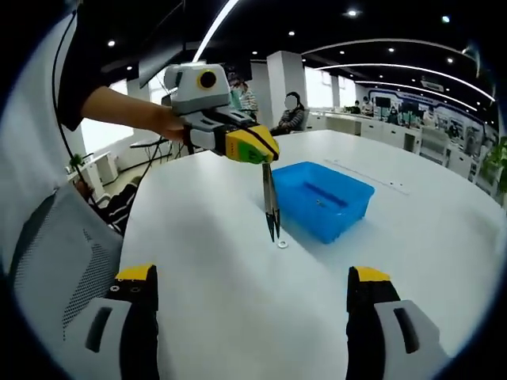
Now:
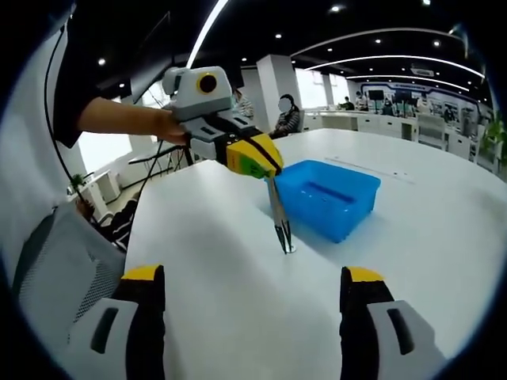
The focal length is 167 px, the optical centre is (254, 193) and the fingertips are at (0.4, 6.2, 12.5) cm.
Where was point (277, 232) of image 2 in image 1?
[267, 221]
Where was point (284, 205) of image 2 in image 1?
[278, 197]
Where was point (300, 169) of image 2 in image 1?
[299, 169]
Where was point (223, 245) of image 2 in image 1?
[216, 237]
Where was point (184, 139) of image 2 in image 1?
[182, 133]
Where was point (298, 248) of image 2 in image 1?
[289, 244]
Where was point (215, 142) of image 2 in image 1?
[215, 131]
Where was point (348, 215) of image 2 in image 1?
[340, 219]
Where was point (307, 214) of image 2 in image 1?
[301, 213]
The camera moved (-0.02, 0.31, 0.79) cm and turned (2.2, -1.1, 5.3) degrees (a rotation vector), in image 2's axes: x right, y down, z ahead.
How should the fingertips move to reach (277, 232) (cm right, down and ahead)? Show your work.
In image 1: (267, 221)
Lens distortion: small
Corrected for the turn = (267, 221) rotated by (-2.2, 1.1, -5.3) degrees = (273, 226)
Disparity in y = 226 - 232 = -6 px, too small to triangulate
Depth by eye ~ 18.3 cm
Right of the camera = (x - centre x) * depth / focal length = (277 - 254) * 18.3 / 167 = 2.5 cm
Down from the camera = (y - centre y) * depth / focal length = (232 - 193) * 18.3 / 167 = 4.3 cm
Offset = (right, down, depth) - fingertips = (2.5, 4.3, 18.3) - (0.4, 6.2, 12.5) = (2.1, -1.9, 5.8) cm
Between the fingers? no
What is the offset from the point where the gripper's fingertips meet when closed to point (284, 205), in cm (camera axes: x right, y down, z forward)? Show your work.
In image 1: (278, 197)
Lens distortion: small
Corrected for the turn = (278, 197) rotated by (-2.2, 1.1, -5.3) degrees = (282, 201)
Disparity in y = 201 - 205 = -4 px, too small to triangulate
Depth by eye ~ 27.0 cm
Right of the camera ~ 5.0 cm
Down from the camera ~ 1.9 cm
Offset = (right, down, depth) - fingertips = (5.0, 1.9, 27.0) - (0.4, 6.2, 12.5) = (4.6, -4.3, 14.5) cm
Between the fingers? no
